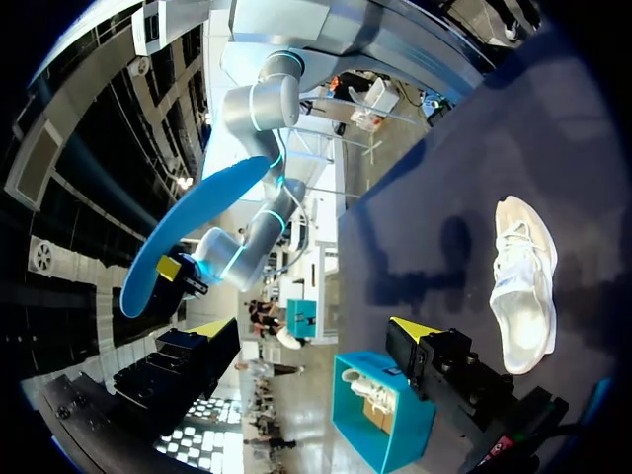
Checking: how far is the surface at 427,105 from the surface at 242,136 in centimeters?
around 113.2 centimeters
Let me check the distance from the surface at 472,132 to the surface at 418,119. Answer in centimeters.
around 150.1 centimeters
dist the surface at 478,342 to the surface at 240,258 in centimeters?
around 53.6 centimeters
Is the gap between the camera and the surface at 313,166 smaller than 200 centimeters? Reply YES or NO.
NO
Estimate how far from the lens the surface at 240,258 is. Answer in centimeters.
around 42.2 centimeters
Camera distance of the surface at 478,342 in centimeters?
around 29.0 centimeters
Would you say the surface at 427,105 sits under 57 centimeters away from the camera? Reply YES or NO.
NO
